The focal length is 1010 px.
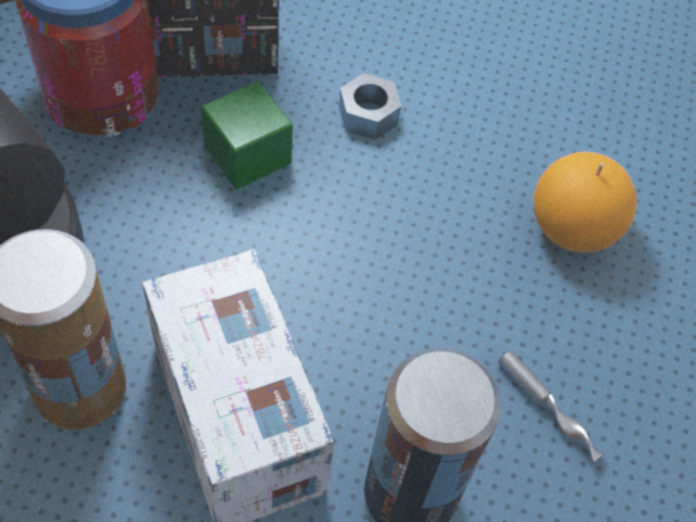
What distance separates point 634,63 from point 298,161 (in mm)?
272

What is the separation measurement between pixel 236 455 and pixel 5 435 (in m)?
0.159

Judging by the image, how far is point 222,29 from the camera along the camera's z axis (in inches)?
27.19

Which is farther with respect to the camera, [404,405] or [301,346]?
[301,346]

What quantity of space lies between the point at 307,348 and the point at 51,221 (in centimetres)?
17.3

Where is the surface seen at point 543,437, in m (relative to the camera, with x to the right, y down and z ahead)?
(0.115, 0.104, 0.598)

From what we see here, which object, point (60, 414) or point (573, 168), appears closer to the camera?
point (60, 414)

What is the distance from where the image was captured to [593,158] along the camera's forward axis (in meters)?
0.638

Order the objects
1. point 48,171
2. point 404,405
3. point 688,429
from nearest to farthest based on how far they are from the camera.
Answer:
point 404,405 < point 48,171 < point 688,429

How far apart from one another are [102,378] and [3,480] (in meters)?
0.085

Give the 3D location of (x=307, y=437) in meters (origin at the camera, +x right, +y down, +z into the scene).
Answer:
(-0.020, 0.088, 0.506)

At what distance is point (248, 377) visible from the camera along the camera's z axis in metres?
0.521

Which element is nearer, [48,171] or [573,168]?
[48,171]

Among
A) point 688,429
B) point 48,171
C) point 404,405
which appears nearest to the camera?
point 404,405

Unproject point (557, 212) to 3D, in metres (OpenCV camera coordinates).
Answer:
(0.130, -0.030, 0.632)

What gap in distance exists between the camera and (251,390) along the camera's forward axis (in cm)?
51.8

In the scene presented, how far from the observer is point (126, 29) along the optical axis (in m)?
0.619

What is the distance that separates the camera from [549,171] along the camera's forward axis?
645 mm

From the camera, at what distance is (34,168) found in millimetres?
531

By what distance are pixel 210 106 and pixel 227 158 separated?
0.036 metres

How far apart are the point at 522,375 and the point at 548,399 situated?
21mm

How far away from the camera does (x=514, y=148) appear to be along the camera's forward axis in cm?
71.2

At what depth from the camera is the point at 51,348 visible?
0.491m
